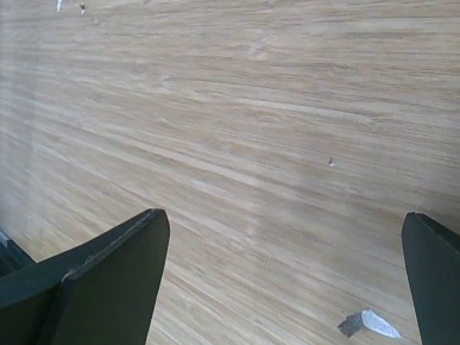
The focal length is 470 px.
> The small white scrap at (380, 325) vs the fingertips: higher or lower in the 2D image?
lower
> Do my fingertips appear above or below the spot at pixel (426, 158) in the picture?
below
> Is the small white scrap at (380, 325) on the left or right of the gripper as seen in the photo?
right
